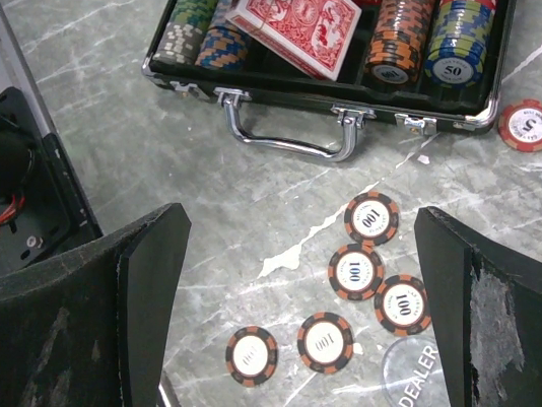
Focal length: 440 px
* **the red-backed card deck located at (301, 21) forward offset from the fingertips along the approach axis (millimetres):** 194
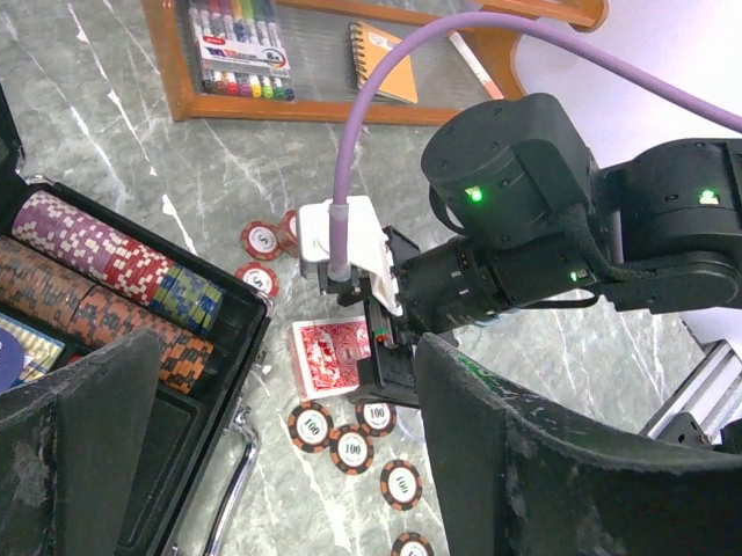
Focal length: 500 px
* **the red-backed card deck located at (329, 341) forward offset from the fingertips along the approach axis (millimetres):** 148
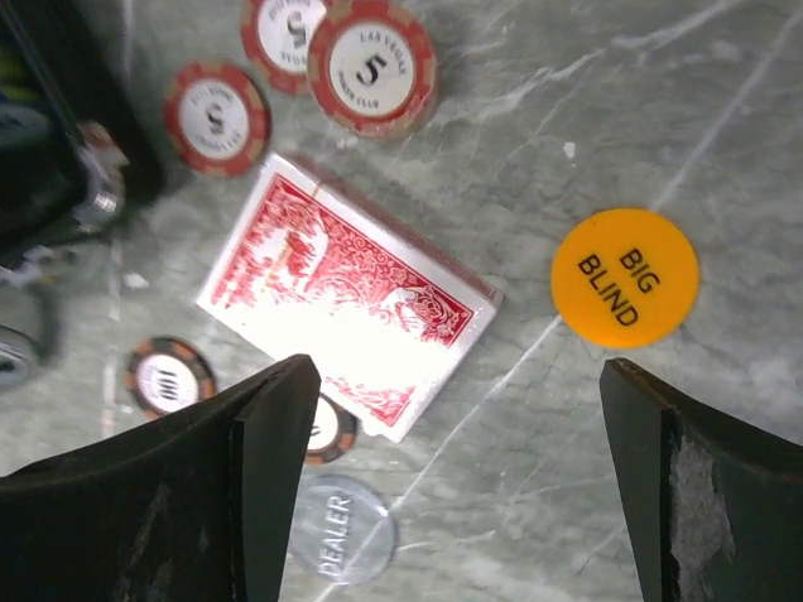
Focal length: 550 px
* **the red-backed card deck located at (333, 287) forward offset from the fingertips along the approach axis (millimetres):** 42
